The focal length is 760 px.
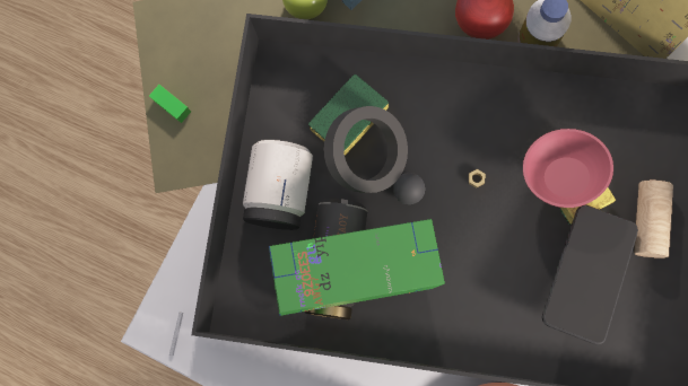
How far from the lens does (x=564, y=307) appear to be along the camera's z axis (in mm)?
881

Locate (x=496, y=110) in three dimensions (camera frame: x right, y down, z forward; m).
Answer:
(0.196, -0.107, 0.984)

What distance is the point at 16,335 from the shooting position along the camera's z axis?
6.060ft

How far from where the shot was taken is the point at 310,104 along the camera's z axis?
998 millimetres

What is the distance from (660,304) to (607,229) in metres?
0.12

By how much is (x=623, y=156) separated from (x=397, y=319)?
0.35m

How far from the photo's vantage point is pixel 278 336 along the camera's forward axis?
37.19 inches

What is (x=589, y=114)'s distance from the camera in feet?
3.21

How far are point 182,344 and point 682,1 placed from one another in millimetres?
710

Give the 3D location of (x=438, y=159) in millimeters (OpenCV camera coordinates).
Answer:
(121, -43, 976)

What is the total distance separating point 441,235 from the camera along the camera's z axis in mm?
958

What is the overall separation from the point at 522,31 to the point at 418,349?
0.42 metres

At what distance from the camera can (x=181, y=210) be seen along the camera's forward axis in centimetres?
188.5

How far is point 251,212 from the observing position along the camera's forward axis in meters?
0.91
